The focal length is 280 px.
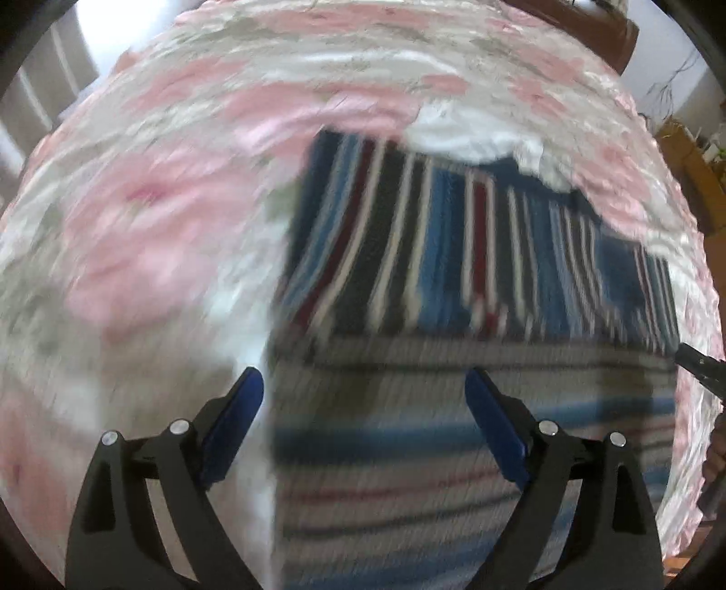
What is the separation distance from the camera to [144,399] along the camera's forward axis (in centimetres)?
12.8

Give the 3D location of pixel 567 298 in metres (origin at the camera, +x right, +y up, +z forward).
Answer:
(0.196, 0.001, 0.218)

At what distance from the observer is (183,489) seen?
1.67 inches

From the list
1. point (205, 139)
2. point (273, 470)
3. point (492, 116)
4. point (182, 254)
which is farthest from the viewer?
point (492, 116)

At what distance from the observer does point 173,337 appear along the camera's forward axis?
14.5 cm

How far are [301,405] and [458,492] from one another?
0.377 ft

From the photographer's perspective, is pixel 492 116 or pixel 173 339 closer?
pixel 173 339

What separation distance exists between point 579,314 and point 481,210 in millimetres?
143

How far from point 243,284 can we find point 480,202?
20.9 centimetres

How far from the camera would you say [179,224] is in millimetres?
170

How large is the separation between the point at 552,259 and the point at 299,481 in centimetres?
28.1

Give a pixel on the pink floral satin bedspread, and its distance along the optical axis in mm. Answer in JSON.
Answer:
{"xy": [150, 218], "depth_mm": 166}

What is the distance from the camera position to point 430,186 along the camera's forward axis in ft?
0.729

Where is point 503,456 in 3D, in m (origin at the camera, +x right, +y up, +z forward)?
(0.043, -0.049, 0.069)

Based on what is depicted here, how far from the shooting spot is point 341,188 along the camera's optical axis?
0.653 ft

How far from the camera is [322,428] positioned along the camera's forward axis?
0.143m

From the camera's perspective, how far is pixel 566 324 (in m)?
0.210
